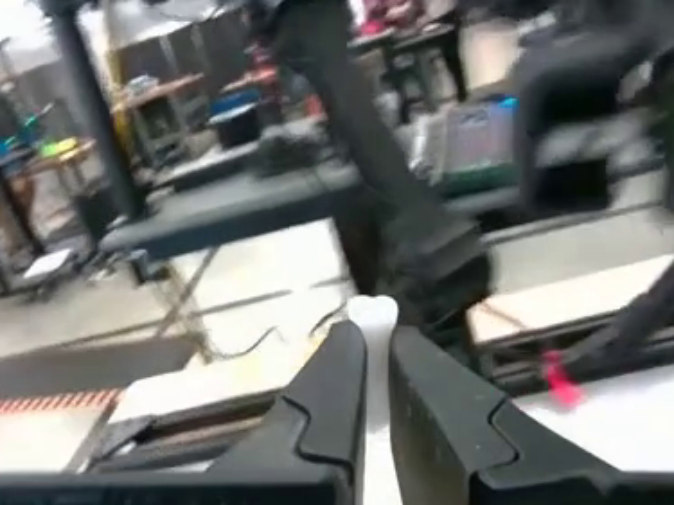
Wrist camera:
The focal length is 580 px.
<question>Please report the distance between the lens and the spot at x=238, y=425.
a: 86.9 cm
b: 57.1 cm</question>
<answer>b: 57.1 cm</answer>
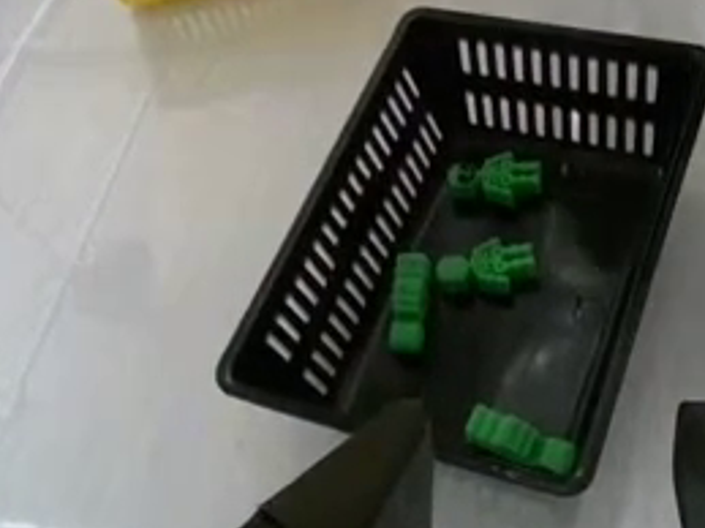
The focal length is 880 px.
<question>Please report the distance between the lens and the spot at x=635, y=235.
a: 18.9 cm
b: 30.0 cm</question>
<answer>b: 30.0 cm</answer>
